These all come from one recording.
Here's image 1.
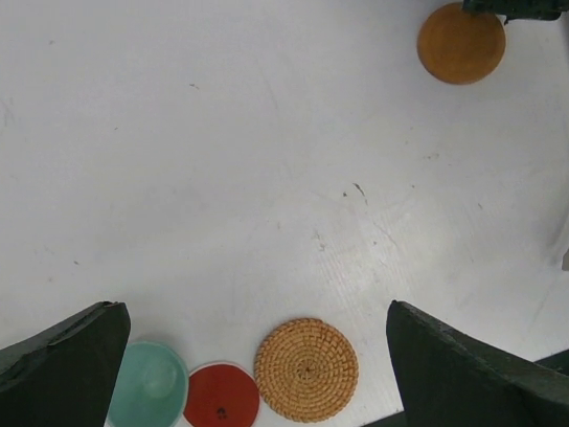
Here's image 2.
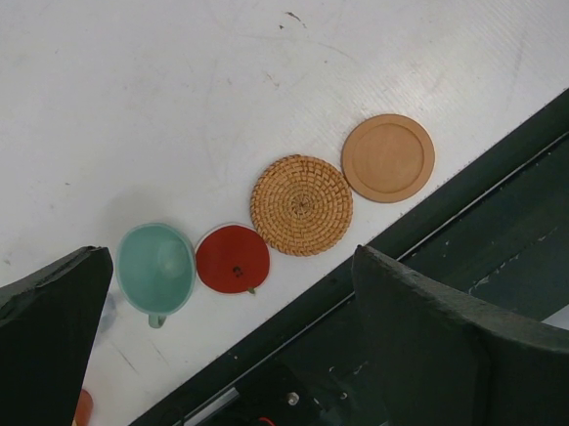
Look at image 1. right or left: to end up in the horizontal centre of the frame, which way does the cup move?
right
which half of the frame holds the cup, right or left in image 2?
left
